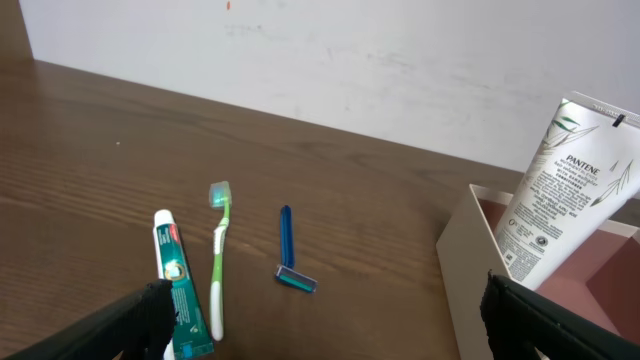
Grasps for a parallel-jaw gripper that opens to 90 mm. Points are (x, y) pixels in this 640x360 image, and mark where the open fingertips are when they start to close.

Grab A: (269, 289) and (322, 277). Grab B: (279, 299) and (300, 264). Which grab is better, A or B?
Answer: B

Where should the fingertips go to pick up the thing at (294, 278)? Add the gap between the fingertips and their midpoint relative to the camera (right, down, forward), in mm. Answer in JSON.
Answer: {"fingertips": [[287, 297], [301, 269]], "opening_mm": 36, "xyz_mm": [-26, 94, 300]}

